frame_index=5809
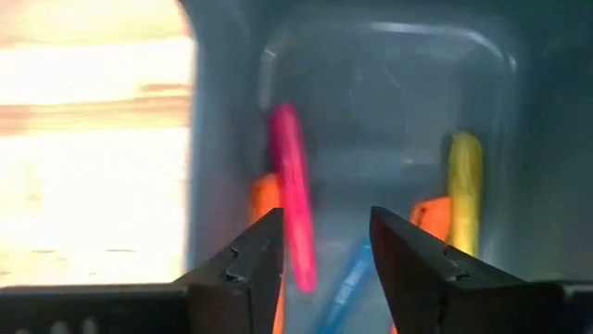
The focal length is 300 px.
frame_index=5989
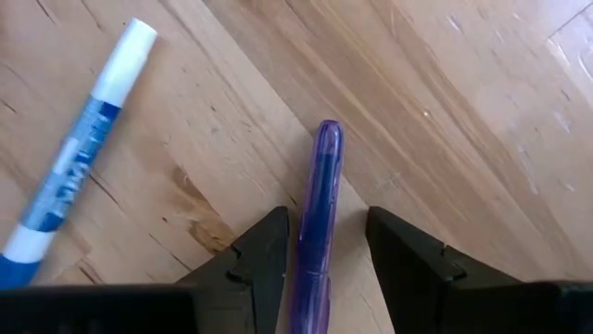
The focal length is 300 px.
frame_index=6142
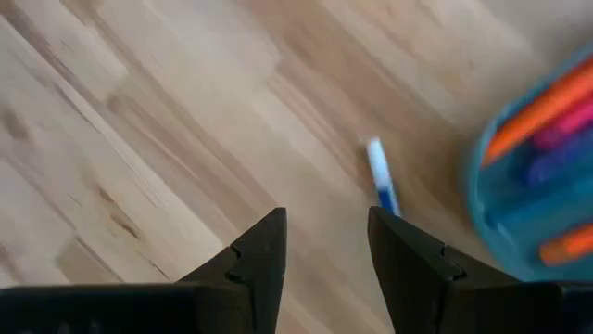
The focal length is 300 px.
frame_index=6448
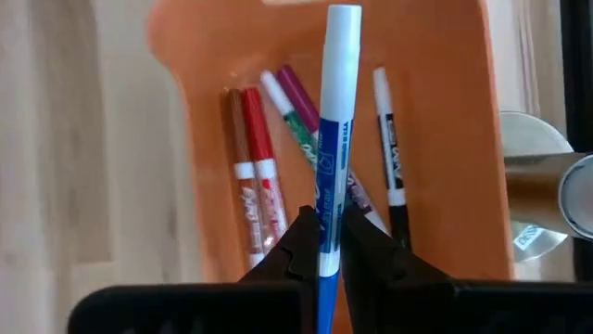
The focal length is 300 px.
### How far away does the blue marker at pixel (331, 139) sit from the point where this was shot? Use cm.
8.8

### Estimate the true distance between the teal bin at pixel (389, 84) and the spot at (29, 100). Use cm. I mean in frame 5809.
18.9

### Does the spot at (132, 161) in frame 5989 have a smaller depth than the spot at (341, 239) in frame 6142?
yes

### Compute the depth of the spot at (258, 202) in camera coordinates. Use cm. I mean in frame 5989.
9.8

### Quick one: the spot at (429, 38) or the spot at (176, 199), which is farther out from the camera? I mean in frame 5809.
spot at (176, 199)

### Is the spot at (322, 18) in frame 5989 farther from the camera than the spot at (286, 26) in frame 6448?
no

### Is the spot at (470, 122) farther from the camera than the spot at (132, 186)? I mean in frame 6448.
no

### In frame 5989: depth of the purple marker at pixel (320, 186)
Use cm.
9.2

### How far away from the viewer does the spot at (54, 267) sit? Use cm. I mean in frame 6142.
25.9

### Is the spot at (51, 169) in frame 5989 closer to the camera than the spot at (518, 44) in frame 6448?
yes

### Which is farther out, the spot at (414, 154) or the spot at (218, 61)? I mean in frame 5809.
spot at (414, 154)

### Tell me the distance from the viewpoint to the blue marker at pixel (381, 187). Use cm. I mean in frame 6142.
18.8

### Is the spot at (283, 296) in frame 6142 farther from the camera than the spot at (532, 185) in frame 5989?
yes

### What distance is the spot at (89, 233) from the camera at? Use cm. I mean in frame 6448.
20.1

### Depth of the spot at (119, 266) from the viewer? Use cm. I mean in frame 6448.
20.2

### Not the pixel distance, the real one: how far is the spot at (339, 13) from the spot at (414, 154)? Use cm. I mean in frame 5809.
7.4

